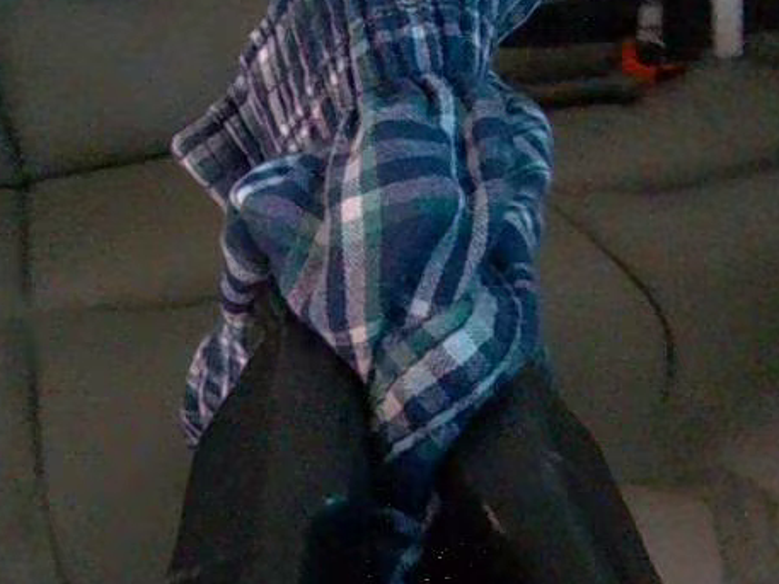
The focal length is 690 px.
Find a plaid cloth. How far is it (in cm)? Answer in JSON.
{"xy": [365, 154], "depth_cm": 7.6}
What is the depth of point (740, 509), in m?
0.928
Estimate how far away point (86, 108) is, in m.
0.857
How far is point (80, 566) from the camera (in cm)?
48.5
